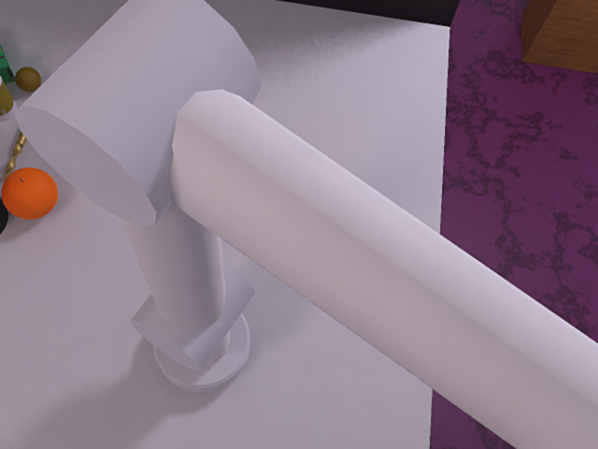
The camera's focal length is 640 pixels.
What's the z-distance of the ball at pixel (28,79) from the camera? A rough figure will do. The depth is 105 cm.
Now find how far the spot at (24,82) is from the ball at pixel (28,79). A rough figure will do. It comes to 1 cm.
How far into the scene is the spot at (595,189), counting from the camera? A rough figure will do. 206 cm, roughly.
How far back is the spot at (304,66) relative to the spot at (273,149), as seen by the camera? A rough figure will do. It's 78 cm deeper.
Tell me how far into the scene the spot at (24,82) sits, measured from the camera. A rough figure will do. About 105 cm.
